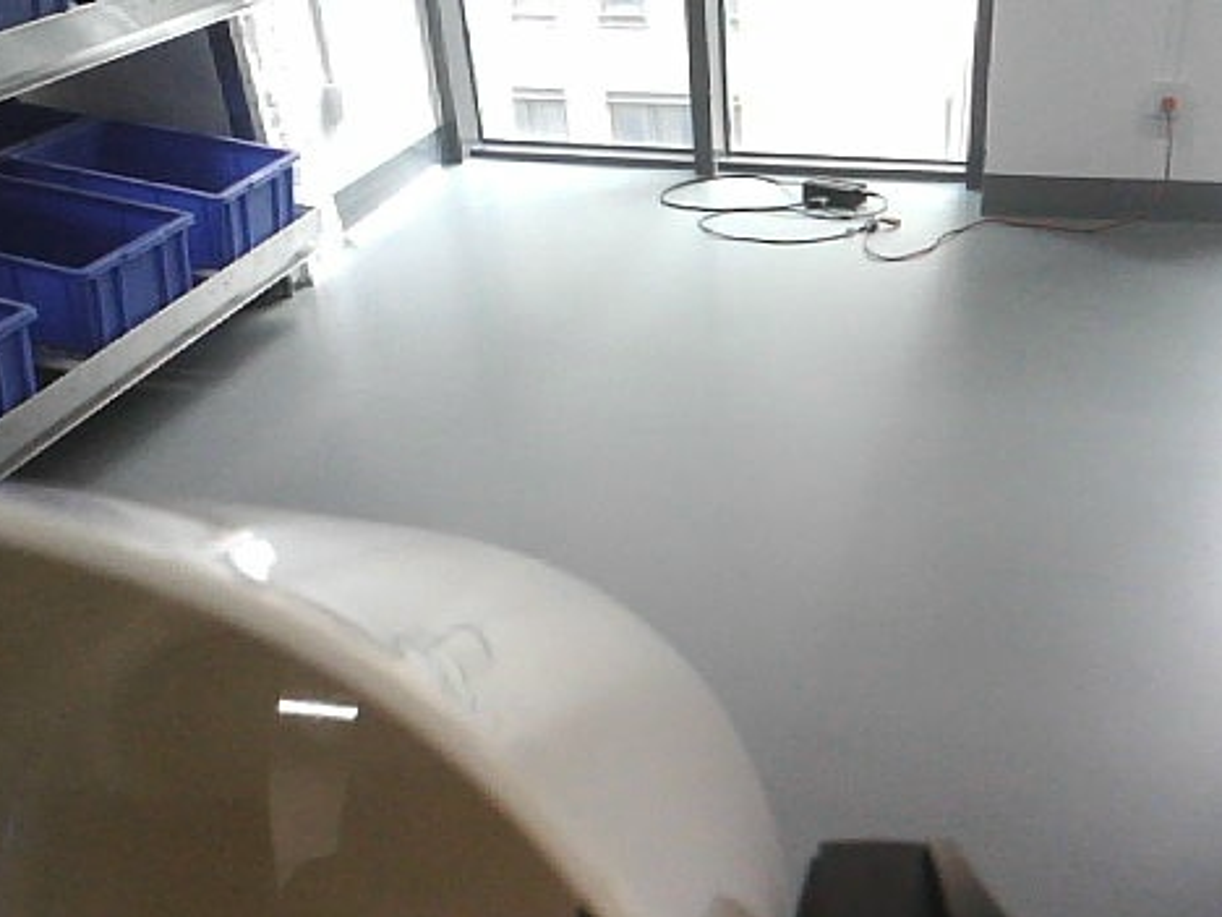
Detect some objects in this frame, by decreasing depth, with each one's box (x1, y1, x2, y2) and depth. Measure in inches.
- black power strip: [802, 178, 870, 212]; 142.2 in
- blue plastic crate: [10, 120, 298, 269]; 102.6 in

